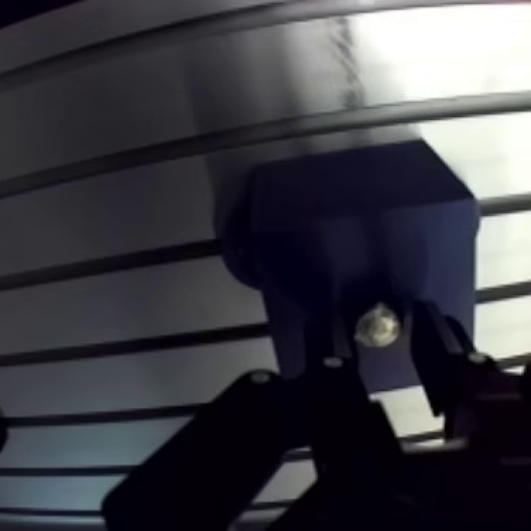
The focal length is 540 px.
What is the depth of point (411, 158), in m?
0.210
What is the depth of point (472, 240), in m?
0.176
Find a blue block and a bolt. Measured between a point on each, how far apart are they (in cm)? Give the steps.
Blue block: pixel (355, 226), depth ≈ 17.3 cm
Bolt: pixel (379, 328), depth ≈ 18.0 cm
Difference across the image ≈ 3.5 cm
Depth difference = 18.0 − 17.3 = 0.7 cm
Total distance = √(difference across the image² + depth difference²) = √(3.5² + 0.7²) = 3.6 cm
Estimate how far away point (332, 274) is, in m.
0.179
